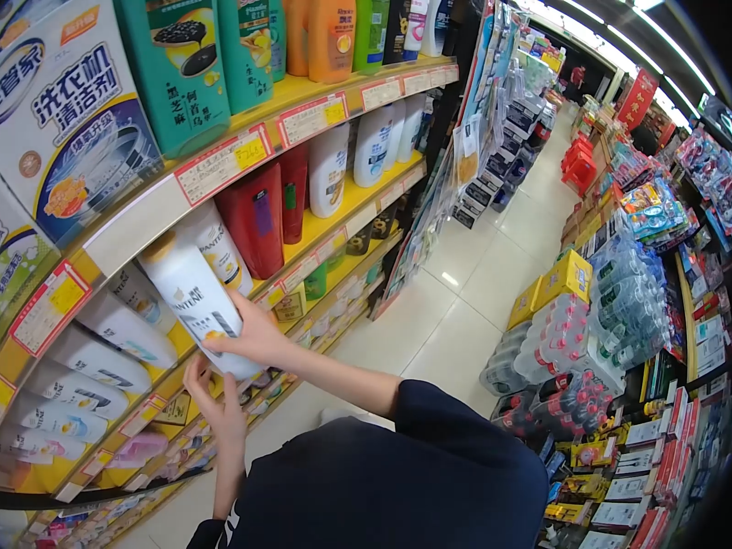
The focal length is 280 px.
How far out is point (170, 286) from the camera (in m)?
0.221

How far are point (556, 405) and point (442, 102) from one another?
1.183 m

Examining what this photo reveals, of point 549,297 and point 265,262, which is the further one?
point 549,297

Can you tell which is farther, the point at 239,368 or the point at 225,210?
the point at 239,368

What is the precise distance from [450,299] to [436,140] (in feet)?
3.954

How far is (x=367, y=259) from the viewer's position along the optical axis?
2.738 feet

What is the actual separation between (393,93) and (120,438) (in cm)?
68.3

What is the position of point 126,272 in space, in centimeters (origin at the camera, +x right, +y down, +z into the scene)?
(-27.9, -0.4, 24.0)

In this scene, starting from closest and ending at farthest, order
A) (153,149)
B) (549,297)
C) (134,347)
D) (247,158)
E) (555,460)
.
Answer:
1. (153,149)
2. (247,158)
3. (134,347)
4. (555,460)
5. (549,297)

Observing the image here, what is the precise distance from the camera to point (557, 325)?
102.0cm

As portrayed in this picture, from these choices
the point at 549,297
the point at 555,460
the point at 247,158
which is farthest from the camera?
the point at 549,297

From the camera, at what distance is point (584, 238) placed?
1.653 m

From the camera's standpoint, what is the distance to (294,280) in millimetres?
472

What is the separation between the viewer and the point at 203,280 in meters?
0.249

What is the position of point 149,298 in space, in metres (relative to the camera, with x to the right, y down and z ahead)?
(-0.289, 0.031, 0.294)

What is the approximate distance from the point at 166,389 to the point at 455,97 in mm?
787

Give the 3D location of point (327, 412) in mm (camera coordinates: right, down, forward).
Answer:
(-173, 675, 1245)

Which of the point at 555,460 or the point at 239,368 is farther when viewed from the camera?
the point at 555,460

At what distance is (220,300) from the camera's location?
0.273 metres

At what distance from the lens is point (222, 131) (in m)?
0.193

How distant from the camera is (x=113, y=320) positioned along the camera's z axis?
200 mm

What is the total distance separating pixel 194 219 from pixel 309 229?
0.270 meters

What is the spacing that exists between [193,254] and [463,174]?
0.623 meters
